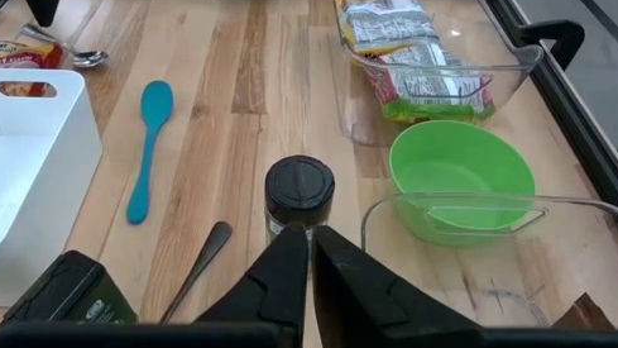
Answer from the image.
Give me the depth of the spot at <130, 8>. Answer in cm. 58.1 cm.
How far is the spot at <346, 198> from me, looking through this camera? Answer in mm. 387 mm.
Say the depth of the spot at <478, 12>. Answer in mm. 629 mm.
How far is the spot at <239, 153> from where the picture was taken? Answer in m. 0.411 m.
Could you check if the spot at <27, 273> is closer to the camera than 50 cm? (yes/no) Yes.
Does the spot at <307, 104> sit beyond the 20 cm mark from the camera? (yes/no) Yes.
